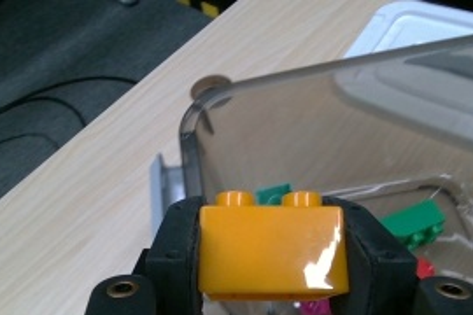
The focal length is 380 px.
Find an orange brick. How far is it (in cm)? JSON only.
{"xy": [274, 251], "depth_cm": 9.3}
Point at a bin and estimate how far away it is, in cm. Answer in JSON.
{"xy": [386, 132], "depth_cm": 28.7}
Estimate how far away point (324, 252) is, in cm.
9.2
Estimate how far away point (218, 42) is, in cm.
46.9
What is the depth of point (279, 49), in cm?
44.6
